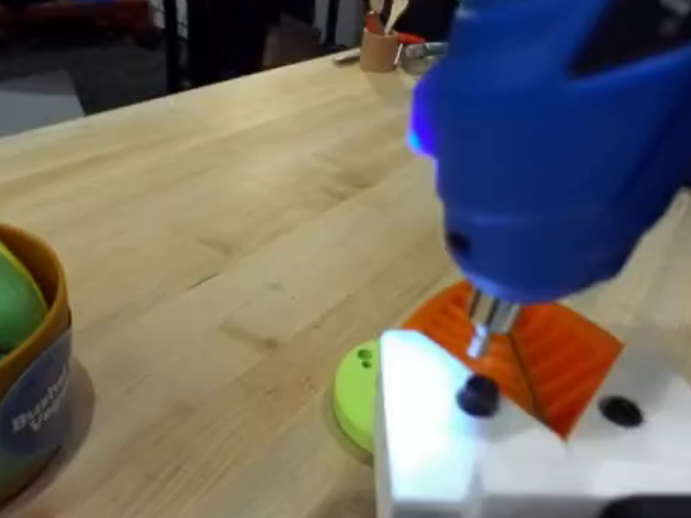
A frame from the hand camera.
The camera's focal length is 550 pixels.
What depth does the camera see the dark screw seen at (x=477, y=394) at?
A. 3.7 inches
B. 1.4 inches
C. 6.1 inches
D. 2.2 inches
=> A.
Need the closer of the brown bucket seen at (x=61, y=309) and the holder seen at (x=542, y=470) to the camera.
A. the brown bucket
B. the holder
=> B.
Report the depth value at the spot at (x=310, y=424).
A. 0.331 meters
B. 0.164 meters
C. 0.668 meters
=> A.
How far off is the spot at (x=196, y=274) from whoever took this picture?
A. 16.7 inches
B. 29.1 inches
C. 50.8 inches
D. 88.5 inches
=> A.
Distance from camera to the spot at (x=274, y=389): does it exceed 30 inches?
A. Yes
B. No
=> B.
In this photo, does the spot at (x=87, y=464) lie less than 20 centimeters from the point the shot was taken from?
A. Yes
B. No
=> B.
